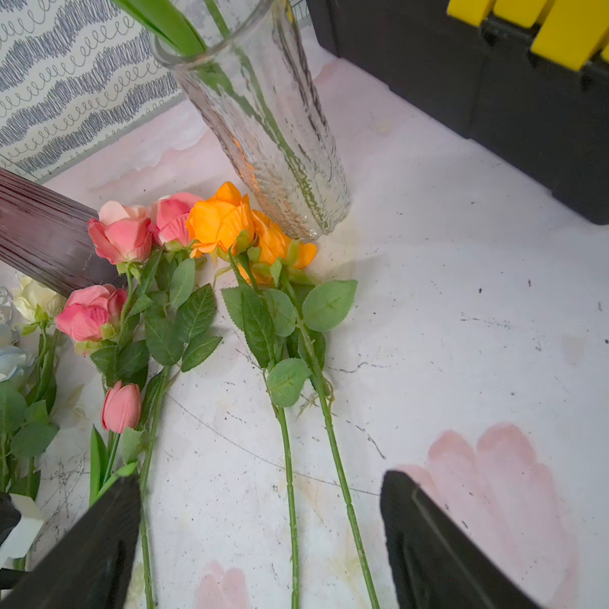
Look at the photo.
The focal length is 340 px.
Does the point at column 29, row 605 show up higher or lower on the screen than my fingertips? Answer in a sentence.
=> In the image, the point at column 29, row 605 appears lower than the fingertips.
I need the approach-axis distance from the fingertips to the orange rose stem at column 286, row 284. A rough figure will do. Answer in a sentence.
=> Projected onto the approach axis, the distance from the fingertips to the orange rose stem at column 286, row 284 comes to 20 cm.
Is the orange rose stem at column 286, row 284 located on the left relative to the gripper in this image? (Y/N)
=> N
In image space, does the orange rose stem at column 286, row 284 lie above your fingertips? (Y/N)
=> Y.
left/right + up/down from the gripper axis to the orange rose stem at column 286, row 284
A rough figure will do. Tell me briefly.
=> Go 2 cm to the right and 3 cm down.
